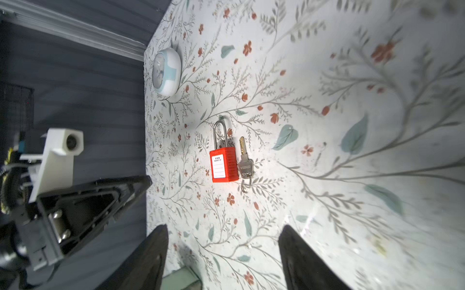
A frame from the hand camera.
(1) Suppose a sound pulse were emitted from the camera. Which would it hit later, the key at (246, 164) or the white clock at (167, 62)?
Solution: The white clock
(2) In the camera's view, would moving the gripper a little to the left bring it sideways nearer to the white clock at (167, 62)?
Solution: Yes
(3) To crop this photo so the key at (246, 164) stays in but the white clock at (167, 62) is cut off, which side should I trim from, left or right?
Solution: Left
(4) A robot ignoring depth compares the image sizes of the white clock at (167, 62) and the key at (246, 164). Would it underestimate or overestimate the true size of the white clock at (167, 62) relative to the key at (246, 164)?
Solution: Underestimate
